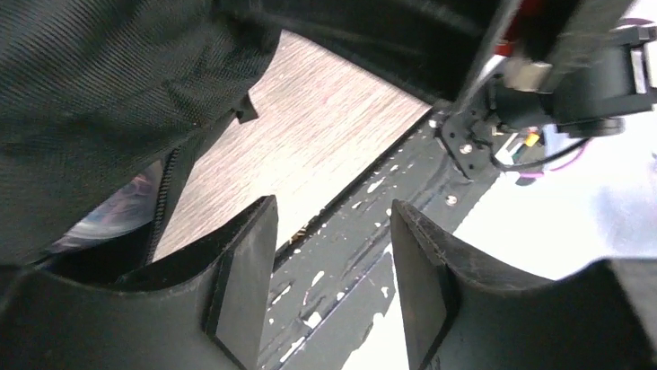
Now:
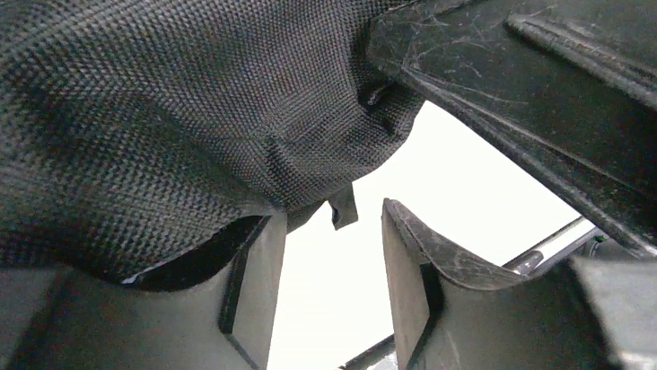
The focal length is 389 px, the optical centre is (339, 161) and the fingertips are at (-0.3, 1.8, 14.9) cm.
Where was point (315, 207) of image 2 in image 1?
[225, 117]
